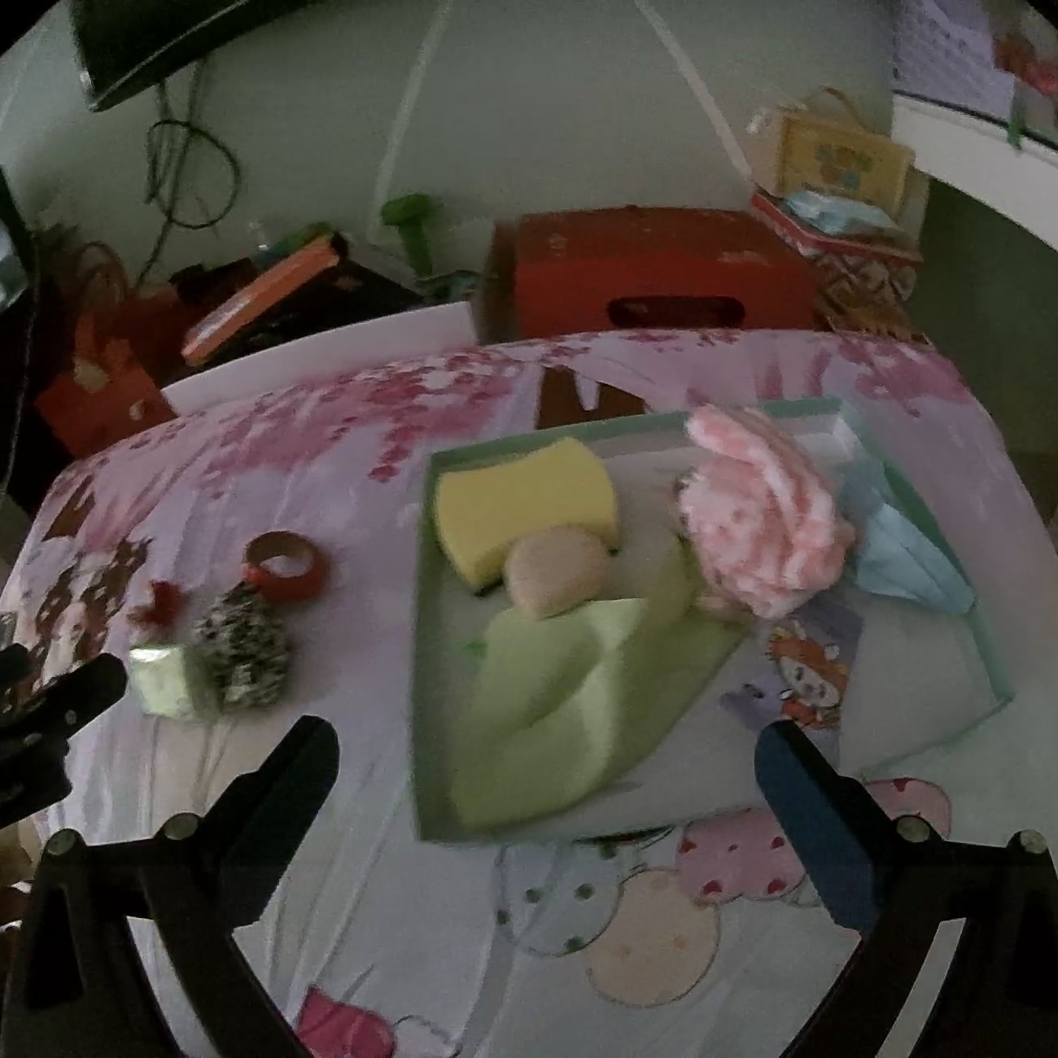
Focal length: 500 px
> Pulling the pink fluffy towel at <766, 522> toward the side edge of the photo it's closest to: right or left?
right
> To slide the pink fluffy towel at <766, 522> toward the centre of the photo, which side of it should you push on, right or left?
right
